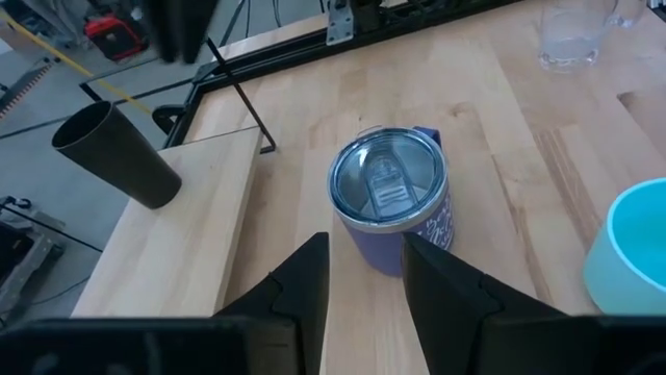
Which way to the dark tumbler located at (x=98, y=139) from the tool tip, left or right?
Left.
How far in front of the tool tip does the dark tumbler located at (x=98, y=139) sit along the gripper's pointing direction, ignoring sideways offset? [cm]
Roughly 24.9cm.
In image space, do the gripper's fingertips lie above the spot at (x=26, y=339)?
Yes.
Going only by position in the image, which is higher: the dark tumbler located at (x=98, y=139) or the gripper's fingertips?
The dark tumbler located at (x=98, y=139).
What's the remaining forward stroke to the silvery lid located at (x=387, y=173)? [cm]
Roughly 17.1cm.
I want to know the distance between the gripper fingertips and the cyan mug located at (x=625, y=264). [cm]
Roughly 18.4cm.
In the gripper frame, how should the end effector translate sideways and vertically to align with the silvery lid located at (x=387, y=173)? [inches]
Right by 1.3in; down by 1.0in.
